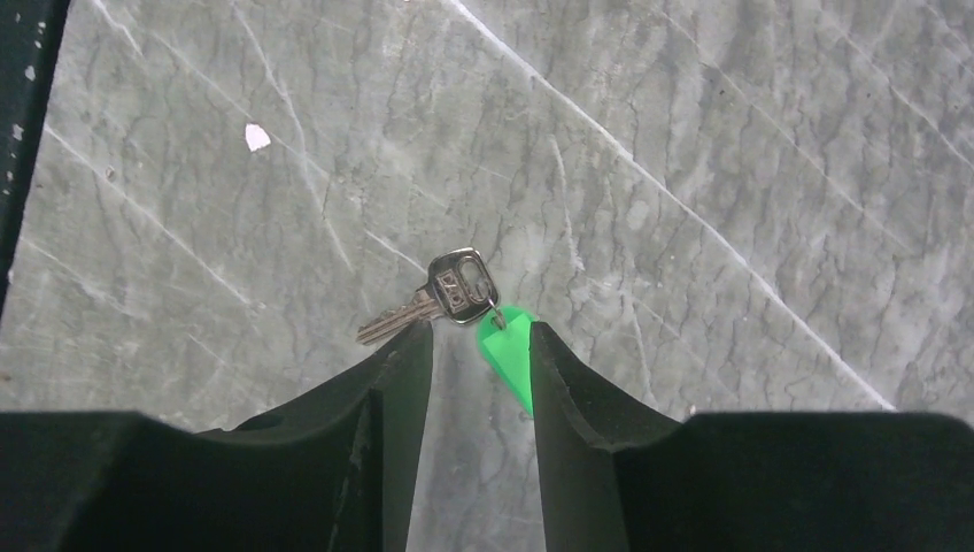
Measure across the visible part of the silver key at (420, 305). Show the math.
Physical size ≈ 5.3 cm
Opposite edges: (357, 336), (488, 273)
Size in the image = sqrt((488 - 357)^2 + (336 - 273)^2) = 145 px
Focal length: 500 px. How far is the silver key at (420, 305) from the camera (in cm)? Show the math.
Depth = focal length * physical size / size in the image = 500 * 5.3 / 145 = 18.3 cm
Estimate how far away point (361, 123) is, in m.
0.170
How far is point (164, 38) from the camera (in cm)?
16.8
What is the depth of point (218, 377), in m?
0.184
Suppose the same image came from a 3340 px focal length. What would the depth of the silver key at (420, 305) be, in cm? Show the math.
Depth = focal length * physical size / size in the image = 3340 * 5.3 / 145 = 122.1 cm
